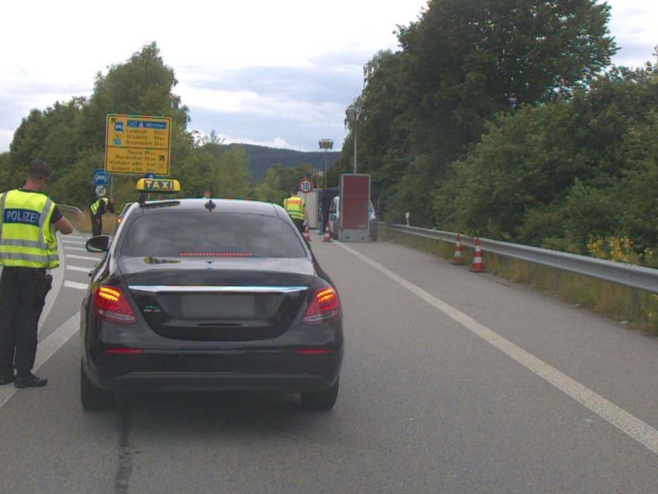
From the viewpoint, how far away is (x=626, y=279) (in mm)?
14345

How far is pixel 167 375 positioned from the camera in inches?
243

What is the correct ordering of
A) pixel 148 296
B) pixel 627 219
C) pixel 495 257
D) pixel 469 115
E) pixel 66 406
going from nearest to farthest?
1. pixel 148 296
2. pixel 66 406
3. pixel 627 219
4. pixel 495 257
5. pixel 469 115

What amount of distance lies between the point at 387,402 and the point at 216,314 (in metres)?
1.97

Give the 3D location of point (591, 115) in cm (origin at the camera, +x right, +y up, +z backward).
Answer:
(618, 295, -2406)

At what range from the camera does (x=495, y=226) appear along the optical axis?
24.0 meters

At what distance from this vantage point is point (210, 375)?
245 inches

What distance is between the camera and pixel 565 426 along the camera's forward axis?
7.03m

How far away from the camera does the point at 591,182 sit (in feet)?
78.4

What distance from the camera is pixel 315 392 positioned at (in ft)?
23.3

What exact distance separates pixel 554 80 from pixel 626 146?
59.1 feet

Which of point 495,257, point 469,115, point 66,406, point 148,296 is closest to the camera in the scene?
point 148,296

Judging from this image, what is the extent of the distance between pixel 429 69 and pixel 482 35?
8.42 ft

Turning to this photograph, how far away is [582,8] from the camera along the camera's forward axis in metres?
42.4

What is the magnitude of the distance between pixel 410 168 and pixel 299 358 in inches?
1891

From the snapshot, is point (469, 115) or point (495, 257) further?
point (469, 115)

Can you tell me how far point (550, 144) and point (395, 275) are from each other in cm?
598

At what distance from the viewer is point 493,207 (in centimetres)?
2584

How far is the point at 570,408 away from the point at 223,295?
3012 millimetres

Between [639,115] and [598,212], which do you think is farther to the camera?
[639,115]

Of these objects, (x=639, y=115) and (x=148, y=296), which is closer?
(x=148, y=296)

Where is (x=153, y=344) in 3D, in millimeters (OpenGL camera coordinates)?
(-1087, -577, -6182)

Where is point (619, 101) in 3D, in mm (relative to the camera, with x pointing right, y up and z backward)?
(6905, 3305, -24326)
